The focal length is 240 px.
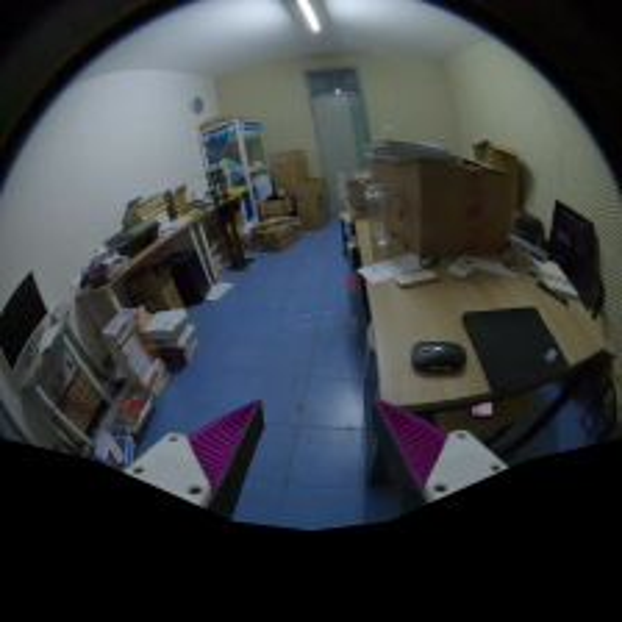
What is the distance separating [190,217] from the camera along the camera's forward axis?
1.938 m

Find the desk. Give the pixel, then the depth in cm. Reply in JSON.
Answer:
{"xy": [417, 320], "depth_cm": 47.6}

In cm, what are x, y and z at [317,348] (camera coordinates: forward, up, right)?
(147.6, -23.3, 4.0)

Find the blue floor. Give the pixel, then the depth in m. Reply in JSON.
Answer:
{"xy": [265, 362], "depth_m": 1.439}

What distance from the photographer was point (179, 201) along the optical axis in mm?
2012

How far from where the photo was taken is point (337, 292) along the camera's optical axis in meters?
1.934

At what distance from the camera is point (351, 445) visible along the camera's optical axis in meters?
0.952

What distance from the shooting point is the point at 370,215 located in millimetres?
739

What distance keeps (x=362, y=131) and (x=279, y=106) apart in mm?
1410

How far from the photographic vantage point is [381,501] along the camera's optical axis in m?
0.710

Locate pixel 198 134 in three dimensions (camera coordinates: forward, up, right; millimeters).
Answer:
(2497, 2528, -1625)

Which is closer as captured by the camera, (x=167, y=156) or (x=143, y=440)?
(x=143, y=440)

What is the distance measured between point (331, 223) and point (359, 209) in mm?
2442

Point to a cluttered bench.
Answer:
(154, 251)

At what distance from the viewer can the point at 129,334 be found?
1.113 m

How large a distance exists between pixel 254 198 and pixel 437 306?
319.1 centimetres

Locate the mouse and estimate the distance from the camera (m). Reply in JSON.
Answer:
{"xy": [440, 356], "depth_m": 0.363}

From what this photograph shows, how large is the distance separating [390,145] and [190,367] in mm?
1626

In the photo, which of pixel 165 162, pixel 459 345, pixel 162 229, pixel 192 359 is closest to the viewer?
pixel 459 345

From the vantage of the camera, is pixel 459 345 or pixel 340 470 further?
pixel 340 470

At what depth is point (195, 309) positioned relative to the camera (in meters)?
2.042
